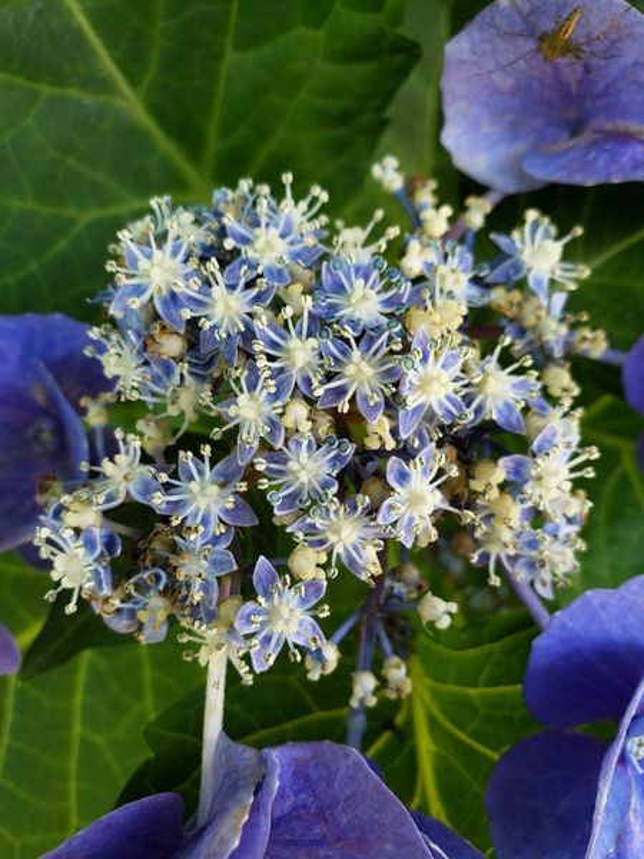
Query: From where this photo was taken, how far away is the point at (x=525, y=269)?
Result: approximately 195 millimetres
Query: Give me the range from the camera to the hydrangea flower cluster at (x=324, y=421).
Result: approximately 178 millimetres
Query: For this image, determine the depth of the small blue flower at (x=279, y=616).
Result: approximately 176 millimetres
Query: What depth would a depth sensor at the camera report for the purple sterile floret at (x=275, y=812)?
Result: approximately 180 millimetres
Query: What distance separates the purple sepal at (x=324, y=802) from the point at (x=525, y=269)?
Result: approximately 60 millimetres
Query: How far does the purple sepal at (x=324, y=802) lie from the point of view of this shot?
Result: approximately 179 millimetres
